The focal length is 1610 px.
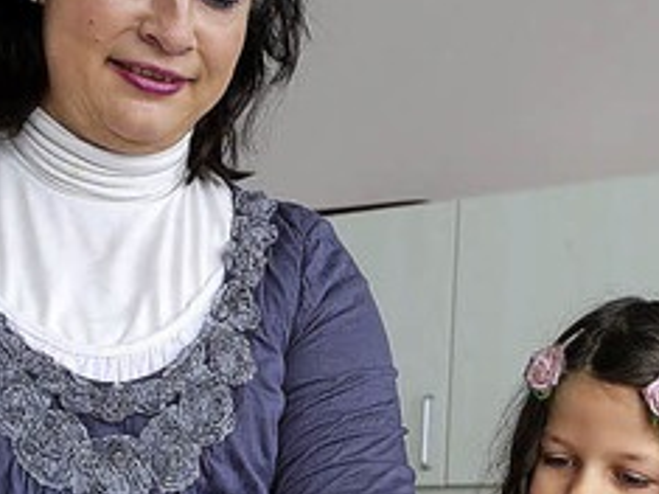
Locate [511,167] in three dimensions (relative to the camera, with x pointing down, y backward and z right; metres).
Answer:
(-0.16, -3.30, 0.37)

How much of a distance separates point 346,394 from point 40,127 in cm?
27

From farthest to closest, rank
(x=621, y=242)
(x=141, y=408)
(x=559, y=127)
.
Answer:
(x=559, y=127)
(x=621, y=242)
(x=141, y=408)

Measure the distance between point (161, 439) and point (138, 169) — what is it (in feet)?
0.63

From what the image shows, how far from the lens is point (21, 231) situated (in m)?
1.04

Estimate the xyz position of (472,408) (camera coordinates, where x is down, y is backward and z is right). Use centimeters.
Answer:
(29, -290, 26)

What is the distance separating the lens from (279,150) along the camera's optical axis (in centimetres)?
373

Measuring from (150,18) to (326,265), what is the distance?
0.64 ft

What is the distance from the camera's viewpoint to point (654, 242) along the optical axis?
107 inches

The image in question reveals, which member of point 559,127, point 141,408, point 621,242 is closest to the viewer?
point 141,408

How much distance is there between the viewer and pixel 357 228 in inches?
123

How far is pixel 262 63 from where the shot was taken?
1166 mm

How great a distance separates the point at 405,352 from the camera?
3.01 m

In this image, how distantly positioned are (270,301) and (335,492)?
14 cm

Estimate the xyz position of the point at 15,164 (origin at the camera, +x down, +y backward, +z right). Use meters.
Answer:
(-0.05, -1.07, -0.20)

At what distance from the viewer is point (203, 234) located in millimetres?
1061

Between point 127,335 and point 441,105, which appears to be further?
point 441,105

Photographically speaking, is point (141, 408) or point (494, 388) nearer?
point (141, 408)

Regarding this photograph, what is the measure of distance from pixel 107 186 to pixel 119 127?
2.1 inches

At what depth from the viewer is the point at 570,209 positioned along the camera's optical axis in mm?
2829

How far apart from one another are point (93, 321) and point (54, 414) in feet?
0.24

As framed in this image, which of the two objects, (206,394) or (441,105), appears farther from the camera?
(441,105)

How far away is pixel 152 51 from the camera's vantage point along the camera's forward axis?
100cm
